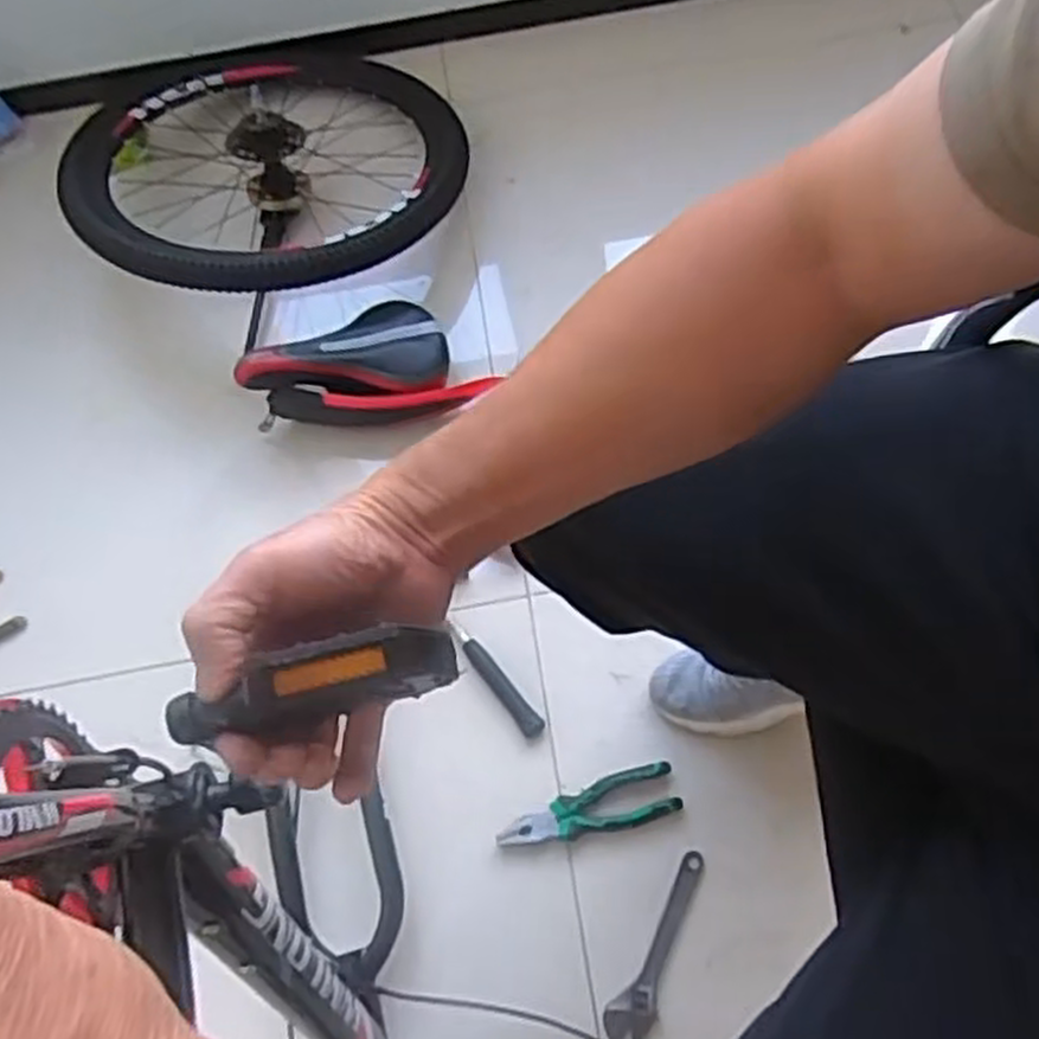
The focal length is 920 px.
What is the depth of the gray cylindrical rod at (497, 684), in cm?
102.5
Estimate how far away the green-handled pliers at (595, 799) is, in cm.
96.9
